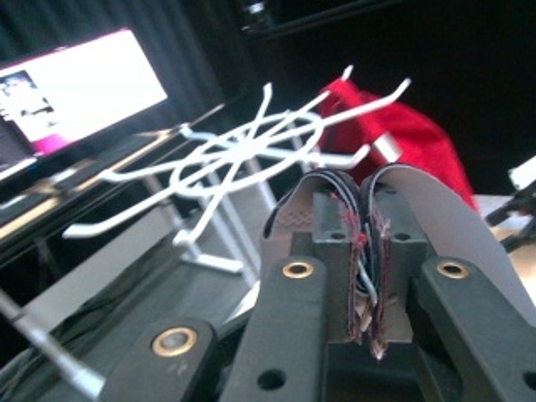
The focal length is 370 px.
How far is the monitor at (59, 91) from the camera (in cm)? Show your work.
Physical size ≈ 60.8 cm
Endpoints: (3, 119), (142, 51)
Apparent size = √((142 − 3)² + (119 − 51)²) = 155 px
Distance from the camera = focal length × physical size ÷ apparent size = 370 × 60.8 ÷ 155 = 145.1 cm
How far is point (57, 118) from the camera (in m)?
1.433
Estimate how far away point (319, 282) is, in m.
0.069
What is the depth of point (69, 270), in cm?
176.1
